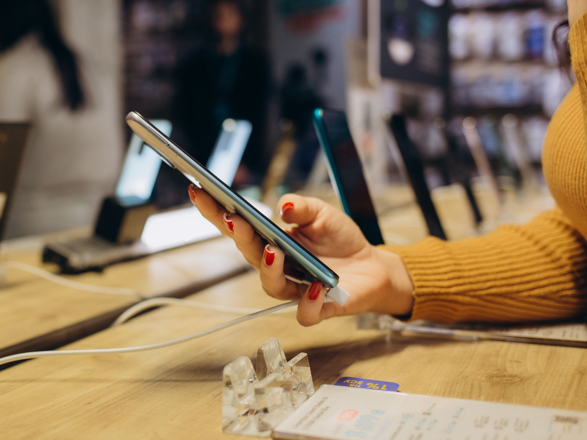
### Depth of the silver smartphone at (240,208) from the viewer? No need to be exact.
About 44 cm.

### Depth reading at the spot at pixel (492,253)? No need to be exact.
About 57 cm.

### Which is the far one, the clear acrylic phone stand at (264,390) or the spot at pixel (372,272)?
The spot at pixel (372,272).

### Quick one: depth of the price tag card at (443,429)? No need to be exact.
About 38 cm.

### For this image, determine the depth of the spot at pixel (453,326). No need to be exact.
About 57 cm.

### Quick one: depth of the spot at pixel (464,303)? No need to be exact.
About 55 cm.

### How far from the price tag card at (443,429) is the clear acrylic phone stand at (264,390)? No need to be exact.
About 9 cm.

